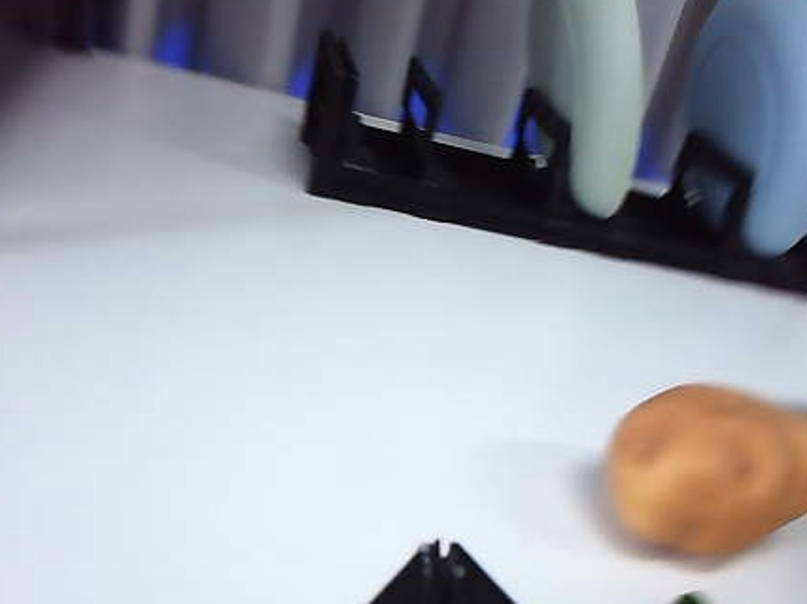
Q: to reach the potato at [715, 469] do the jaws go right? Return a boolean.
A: True
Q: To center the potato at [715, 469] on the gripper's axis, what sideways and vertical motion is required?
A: Right: 9.6 centimeters, down: 5.7 centimeters
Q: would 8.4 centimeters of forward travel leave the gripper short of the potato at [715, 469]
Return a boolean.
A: True
